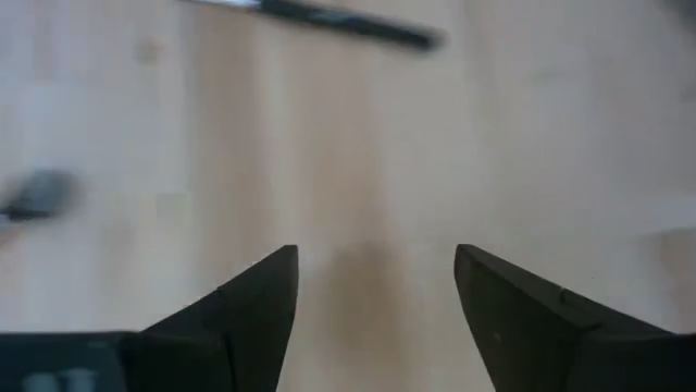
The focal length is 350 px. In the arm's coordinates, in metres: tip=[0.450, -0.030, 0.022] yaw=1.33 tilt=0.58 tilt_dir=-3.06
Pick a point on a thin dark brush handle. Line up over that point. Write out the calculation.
Thin dark brush handle: pixel (339, 20)
Spot straight below the gripper: (391, 263)
Offset right in the image ≈ -0.019 m
Offset up in the image ≈ 0.101 m
Image right, in the arm's axes = (cos(yaw), sin(yaw)) = (cos(1.33), sin(1.33)) = (0.238, 0.971)
Image up, in the arm's axes = (-sin(yaw), cos(yaw)) = (-0.971, 0.238)
Move = offset right * image right + offset up * image up = -0.019 * (0.238, 0.971) + 0.101 * (-0.971, 0.238) = (-0.103, 0.006) m
Goal = tip + move = (0.450, -0.030) + (-0.103, 0.006) = (0.347, -0.024) m
Distance to move = sqrt((-0.103)^2 + 0.006^2) = 0.103 m
Lined up to begin with (within 0.02 m)? 0.103 >= 0.02, so no
